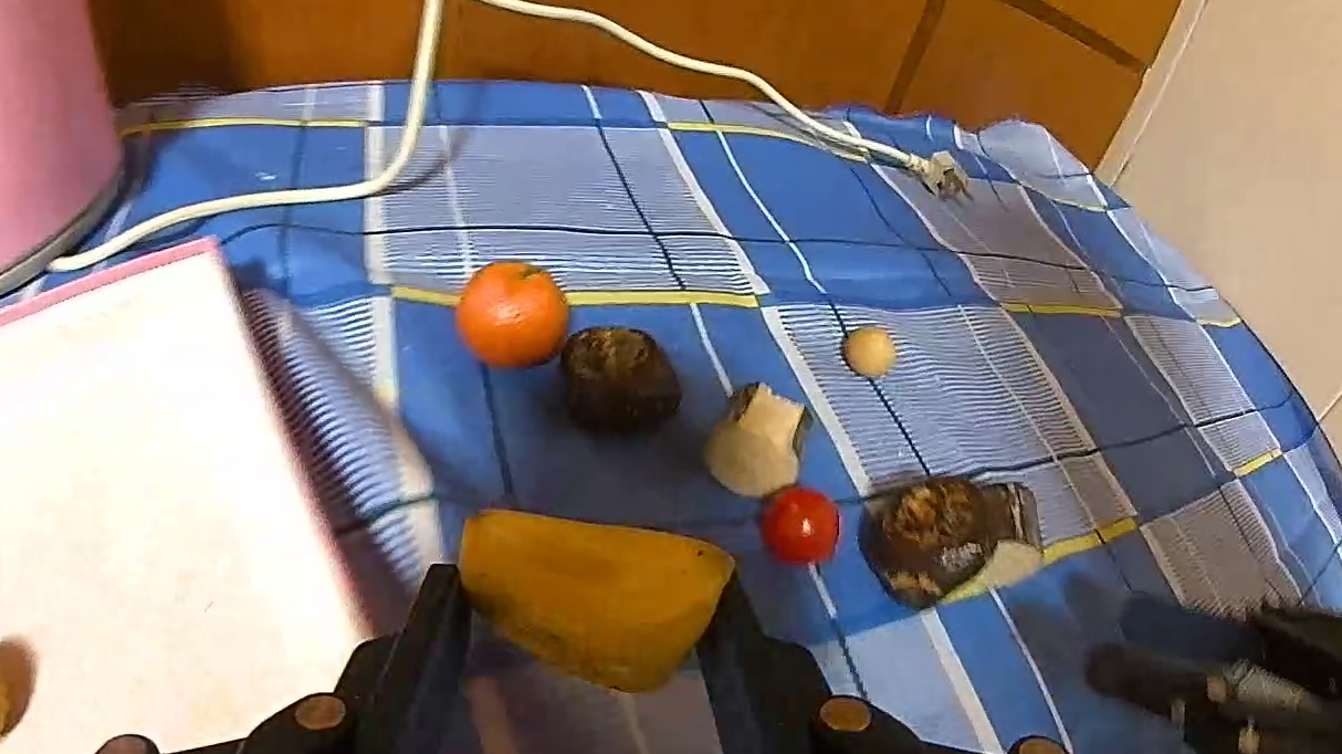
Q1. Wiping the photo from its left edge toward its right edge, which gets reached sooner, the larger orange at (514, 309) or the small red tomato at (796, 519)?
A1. the larger orange

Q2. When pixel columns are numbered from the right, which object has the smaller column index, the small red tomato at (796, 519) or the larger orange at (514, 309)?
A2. the small red tomato

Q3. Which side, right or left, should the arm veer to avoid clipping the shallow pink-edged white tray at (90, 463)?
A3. right

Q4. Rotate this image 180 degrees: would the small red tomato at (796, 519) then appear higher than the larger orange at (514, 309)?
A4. yes

